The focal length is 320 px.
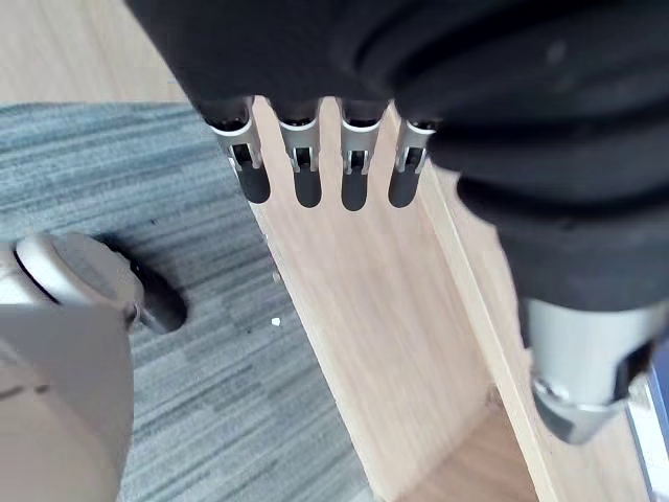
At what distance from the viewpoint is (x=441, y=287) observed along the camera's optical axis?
0.705 m

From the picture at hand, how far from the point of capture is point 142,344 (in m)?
0.519

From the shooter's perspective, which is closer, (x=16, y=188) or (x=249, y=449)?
(x=16, y=188)

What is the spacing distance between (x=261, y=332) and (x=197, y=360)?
0.117 metres

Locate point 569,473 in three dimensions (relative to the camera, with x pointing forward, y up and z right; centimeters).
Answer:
(24.4, -16.4, 17.2)

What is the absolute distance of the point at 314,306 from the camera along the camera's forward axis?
22.77 inches

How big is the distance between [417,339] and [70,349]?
57.5 cm

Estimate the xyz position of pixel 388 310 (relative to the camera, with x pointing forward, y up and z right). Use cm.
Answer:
(64.1, -10.1, 8.8)

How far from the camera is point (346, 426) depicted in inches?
25.46

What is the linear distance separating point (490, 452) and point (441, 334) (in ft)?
0.777

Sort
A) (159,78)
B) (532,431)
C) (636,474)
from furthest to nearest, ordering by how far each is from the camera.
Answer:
(159,78)
(636,474)
(532,431)

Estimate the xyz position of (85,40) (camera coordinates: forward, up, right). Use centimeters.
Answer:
(35.9, 25.1, -29.7)

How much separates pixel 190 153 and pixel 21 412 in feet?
1.693

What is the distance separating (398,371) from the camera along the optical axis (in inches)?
25.20

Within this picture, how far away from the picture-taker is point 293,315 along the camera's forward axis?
2.074 ft

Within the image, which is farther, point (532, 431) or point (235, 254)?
point (235, 254)

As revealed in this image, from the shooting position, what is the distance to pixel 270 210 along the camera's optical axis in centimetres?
56.0

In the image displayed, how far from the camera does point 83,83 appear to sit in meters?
0.428

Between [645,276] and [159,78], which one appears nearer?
[645,276]

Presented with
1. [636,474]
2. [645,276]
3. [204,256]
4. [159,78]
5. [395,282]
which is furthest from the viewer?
[395,282]

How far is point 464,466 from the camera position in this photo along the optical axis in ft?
2.035

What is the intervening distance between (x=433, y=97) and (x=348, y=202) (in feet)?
0.399

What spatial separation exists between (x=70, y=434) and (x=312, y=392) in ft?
1.660
